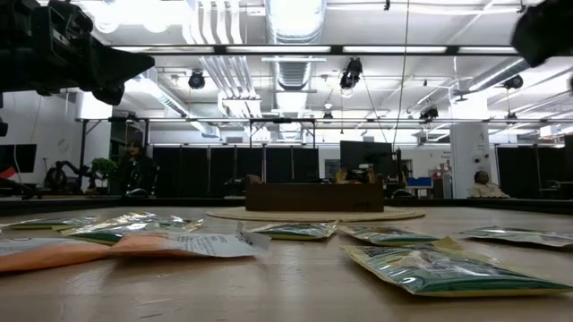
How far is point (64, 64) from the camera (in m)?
0.33
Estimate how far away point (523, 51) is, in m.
0.26
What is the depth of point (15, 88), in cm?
38.9
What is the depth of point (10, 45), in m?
0.40
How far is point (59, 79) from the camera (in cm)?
38.3
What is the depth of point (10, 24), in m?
0.38
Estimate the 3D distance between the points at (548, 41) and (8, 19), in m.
0.59
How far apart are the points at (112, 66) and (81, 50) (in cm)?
3.6
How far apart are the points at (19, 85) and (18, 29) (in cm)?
7.4
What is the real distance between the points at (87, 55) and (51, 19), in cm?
5.7
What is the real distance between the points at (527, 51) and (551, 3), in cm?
4.8
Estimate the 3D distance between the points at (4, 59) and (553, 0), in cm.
56.6
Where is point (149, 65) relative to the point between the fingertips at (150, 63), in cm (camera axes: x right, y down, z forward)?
0.1, 0.5, -0.4
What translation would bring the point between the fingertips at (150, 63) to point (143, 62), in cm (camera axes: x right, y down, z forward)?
-0.7, 0.1, -0.7
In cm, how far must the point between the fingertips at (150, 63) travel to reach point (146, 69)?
1.1
